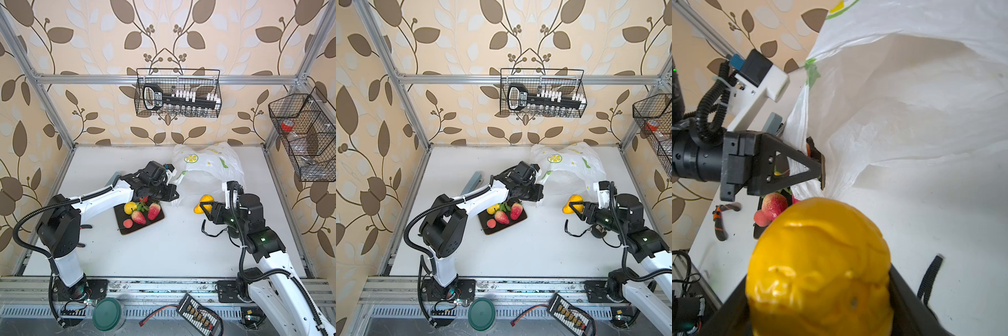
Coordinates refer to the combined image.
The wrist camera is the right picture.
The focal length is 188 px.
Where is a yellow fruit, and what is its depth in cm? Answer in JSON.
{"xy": [818, 262], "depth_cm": 6.3}
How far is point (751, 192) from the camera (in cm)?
21.1
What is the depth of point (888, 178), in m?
0.315
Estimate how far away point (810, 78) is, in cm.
20.0
